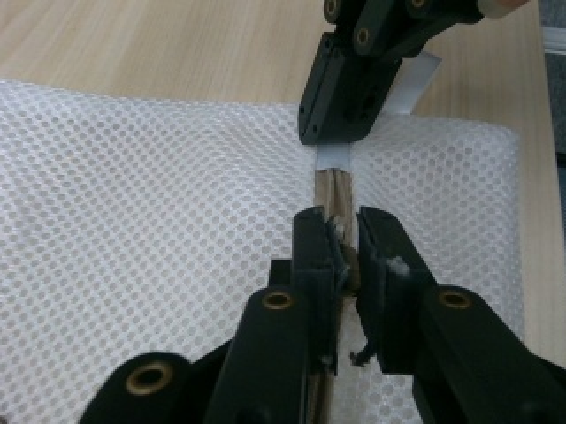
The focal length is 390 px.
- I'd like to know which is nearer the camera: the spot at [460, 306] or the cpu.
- I can't spot any cpu.
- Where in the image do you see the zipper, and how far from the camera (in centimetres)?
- [331, 189], 14 cm
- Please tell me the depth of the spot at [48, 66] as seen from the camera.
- 18 cm
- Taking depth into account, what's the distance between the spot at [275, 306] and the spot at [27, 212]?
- 12 cm
